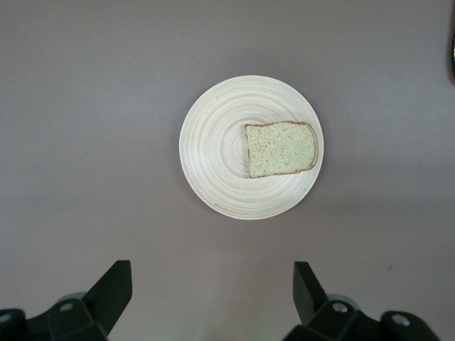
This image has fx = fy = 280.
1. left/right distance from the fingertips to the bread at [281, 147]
119 millimetres to the right
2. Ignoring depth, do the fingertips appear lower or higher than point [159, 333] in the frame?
Higher
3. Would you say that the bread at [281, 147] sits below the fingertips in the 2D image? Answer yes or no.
No
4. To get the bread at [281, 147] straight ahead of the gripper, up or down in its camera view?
Up
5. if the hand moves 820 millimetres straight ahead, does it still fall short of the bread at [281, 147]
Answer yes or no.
No
